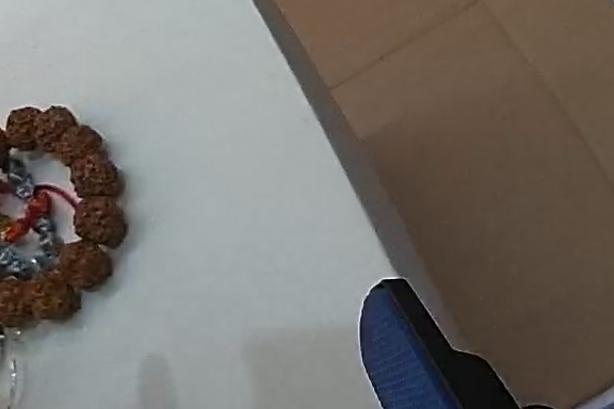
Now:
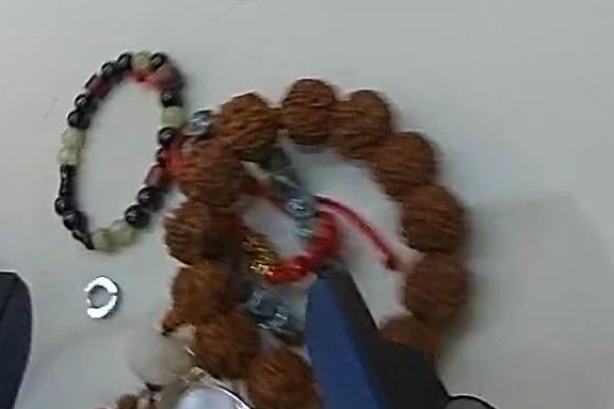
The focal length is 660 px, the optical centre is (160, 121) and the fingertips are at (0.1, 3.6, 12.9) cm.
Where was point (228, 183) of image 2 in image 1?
out of view
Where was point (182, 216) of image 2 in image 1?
out of view
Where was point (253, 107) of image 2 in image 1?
out of view
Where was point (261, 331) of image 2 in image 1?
[3, 273]
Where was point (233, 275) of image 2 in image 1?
out of view
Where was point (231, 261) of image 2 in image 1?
out of view
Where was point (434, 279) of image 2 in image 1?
[97, 217]
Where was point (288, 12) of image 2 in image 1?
[25, 70]
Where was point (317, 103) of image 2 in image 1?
[23, 120]
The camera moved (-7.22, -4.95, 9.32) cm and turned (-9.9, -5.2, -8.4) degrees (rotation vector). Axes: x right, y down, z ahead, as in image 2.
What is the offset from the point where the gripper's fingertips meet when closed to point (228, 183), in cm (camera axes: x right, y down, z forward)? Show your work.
Match in image 1: out of view, so can't triangulate
Depth by eye ≈ 18.3 cm
Right of the camera = (x - centre x) · depth / focal length = (228 - 160) · 18.3 / 660 = 1.9 cm
Down from the camera = (y - centre y) · depth / focal length = (183 - 121) · 18.3 / 660 = 1.7 cm
Offset = (right, down, depth) - fingertips = (1.9, 1.7, 18.3) - (0.1, 3.6, 12.9) = (1.8, -1.9, 5.4) cm
Is that point where the fingertips would close? no
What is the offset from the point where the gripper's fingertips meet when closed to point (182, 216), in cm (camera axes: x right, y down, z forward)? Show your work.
Match in image 1: out of view, so can't triangulate
Depth by eye ≈ 18.5 cm
Right of the camera = (x - centre x) · depth / focal length = (182 - 160) · 18.5 / 660 = 0.6 cm
Down from the camera = (y - centre y) · depth / focal length = (216 - 121) · 18.5 / 660 = 2.7 cm
Offset = (right, down, depth) - fingertips = (0.6, 2.7, 18.5) - (0.1, 3.6, 12.9) = (0.5, -0.9, 5.6) cm
Is that point where the fingertips would close? no
